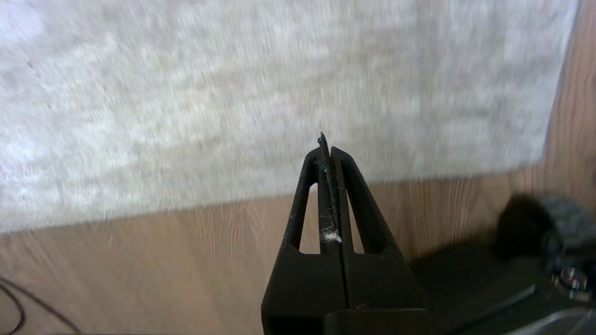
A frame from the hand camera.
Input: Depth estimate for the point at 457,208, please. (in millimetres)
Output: 532 millimetres
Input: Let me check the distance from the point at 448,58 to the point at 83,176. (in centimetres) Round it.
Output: 60 centimetres
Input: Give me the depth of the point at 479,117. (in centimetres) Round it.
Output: 44 centimetres
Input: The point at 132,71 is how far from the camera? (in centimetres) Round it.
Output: 45 centimetres
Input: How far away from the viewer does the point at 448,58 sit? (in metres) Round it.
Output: 0.42 metres
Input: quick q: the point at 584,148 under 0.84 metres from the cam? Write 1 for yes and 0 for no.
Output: 1
